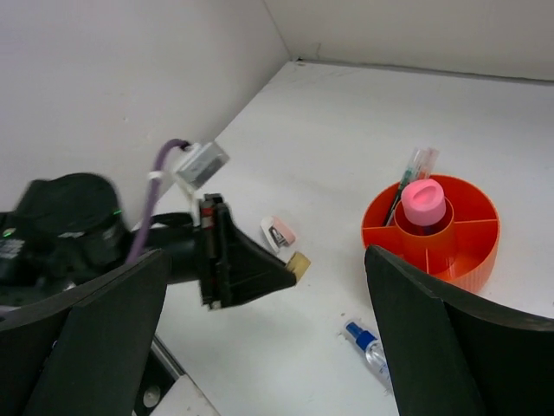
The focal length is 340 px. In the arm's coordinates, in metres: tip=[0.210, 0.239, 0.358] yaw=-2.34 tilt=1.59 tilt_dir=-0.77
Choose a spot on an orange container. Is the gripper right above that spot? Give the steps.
Orange container: at (459, 255)
Spot straight below the gripper: (394, 405)
Gap right in the picture ≈ 0.116 m
Gap up in the picture ≈ 0.146 m
Picture right, in the arm's axes = (cos(yaw), sin(yaw)) = (cos(-2.34), sin(-2.34)) = (-0.696, -0.718)
Picture up, in the arm's axes = (-sin(yaw), cos(yaw)) = (0.718, -0.696)
Move = gap right × picture right + gap up × picture up = 0.116 × (-0.696, -0.718) + 0.146 × (0.718, -0.696) = (0.024, -0.185) m
Goal = tip + move = (0.210, 0.239) + (0.024, -0.185) = (0.234, 0.054) m
Distance to move = √(0.024² + (-0.185)²) = 0.187 m
Lined up (within 0.02 m)? 0.187 ≥ 0.02, so no
